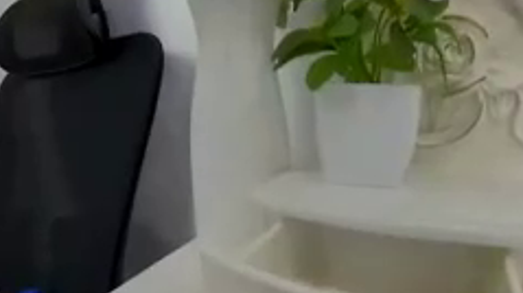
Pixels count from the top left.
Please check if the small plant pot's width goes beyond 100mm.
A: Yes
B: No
B
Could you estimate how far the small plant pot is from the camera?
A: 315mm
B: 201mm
B
